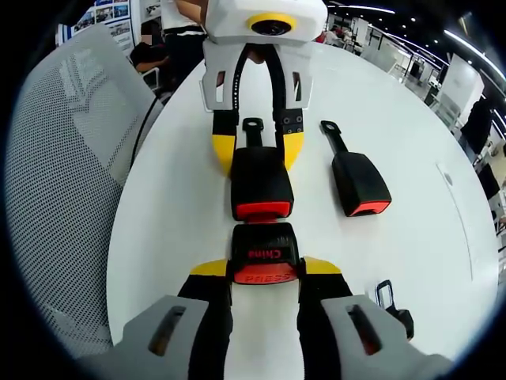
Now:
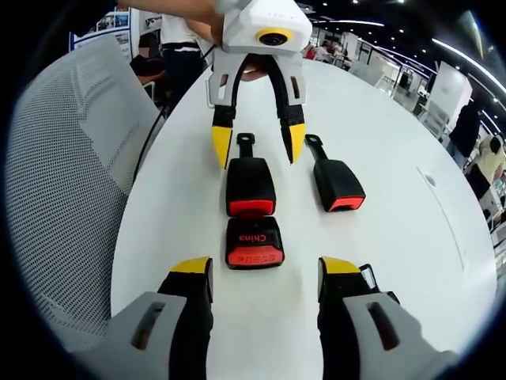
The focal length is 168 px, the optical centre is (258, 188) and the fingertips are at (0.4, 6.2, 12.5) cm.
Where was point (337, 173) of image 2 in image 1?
[361, 171]
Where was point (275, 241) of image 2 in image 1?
[291, 256]
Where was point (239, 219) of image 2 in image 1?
[248, 225]
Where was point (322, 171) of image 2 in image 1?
[344, 168]
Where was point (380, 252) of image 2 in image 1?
[400, 263]
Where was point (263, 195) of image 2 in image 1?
[277, 196]
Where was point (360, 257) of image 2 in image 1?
[380, 270]
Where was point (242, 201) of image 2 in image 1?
[251, 204]
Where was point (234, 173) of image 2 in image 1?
[240, 169]
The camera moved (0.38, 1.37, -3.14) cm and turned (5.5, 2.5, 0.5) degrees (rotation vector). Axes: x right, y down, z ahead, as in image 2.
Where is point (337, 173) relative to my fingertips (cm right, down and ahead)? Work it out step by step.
In image 1: (361, 171)
Lens distortion: too large to triangulate
Depth ≈ 19.1 cm
Right of the camera ≈ 9.9 cm
Down from the camera ≈ -1.9 cm
Offset = (right, down, depth) - fingertips = (9.9, -1.9, 19.1) - (0.4, 6.2, 12.5) = (9.5, -8.1, 6.6) cm
Between the fingers? no
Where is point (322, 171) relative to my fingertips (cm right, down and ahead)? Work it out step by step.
In image 1: (344, 168)
Lens distortion: too large to triangulate
Depth ≈ 19.7 cm
Right of the camera ≈ 8.0 cm
Down from the camera ≈ -2.2 cm
Offset = (right, down, depth) - fingertips = (8.0, -2.2, 19.7) - (0.4, 6.2, 12.5) = (7.6, -8.4, 7.2) cm
Between the fingers? no
